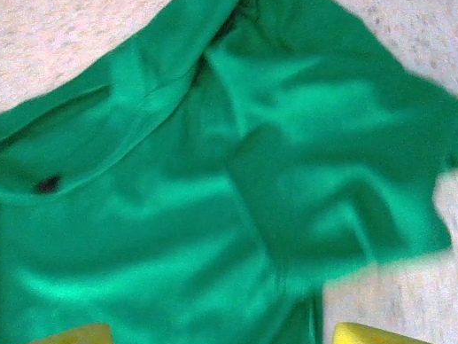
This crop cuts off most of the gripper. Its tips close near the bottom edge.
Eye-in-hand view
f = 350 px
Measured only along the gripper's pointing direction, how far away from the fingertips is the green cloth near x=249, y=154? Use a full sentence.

The gripper's remaining advance to be level with the green cloth is 12.1 cm.

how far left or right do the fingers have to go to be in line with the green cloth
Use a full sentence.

The arm's lateral step to align the jaws with the green cloth is 1.6 cm to the right.

